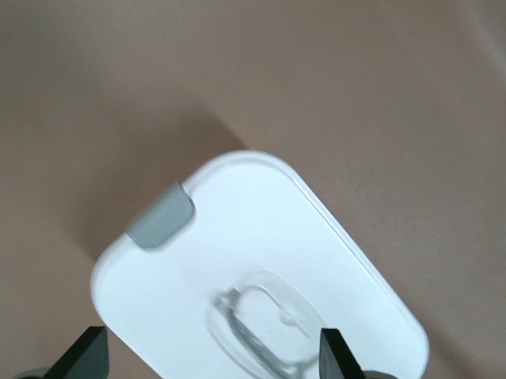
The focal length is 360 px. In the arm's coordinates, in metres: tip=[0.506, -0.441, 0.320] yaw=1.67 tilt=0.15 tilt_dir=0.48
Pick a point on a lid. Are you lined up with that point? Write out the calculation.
Lid: pixel (221, 285)
Going straight down, the gripper lands at: (214, 238)
Gap right in the picture ≈ 0.005 m
Gap up in the picture ≈ -0.048 m
Picture right, in the arm's axes = (cos(yaw), sin(yaw)) = (cos(1.67), sin(1.67)) = (-0.099, 0.995)
Picture up, in the arm's axes = (-sin(yaw), cos(yaw)) = (-0.995, -0.099)
Move = gap right × picture right + gap up × picture up = 0.005 × (-0.099, 0.995) + (-0.048) × (-0.995, -0.099) = (0.047, 0.010) m
New position = tip + move = (0.506, -0.441) + (0.047, 0.010) = (0.553, -0.431) m
Distance to move = √(0.047² + 0.010²) = 0.048 m
Lined up (within 0.02 m)? 0.048 ≥ 0.02, so no
